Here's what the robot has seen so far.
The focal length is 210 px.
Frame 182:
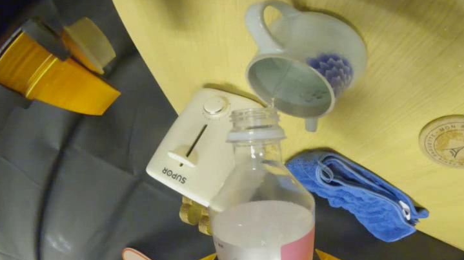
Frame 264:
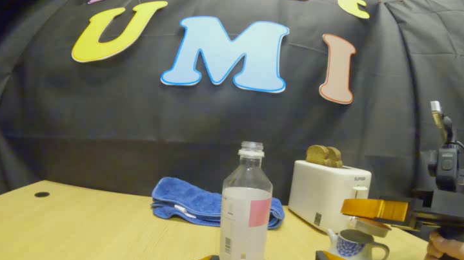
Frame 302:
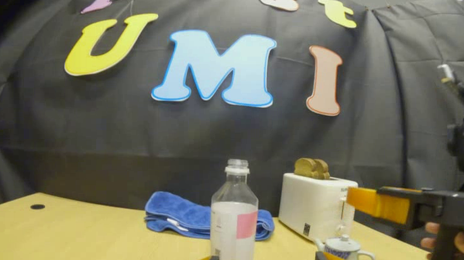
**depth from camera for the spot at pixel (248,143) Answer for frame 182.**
10.3 cm

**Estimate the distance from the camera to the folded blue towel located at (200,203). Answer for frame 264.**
51.3 cm

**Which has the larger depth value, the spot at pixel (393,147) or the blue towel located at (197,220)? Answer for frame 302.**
The spot at pixel (393,147)

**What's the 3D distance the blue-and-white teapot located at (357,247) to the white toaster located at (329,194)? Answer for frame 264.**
19.9 cm

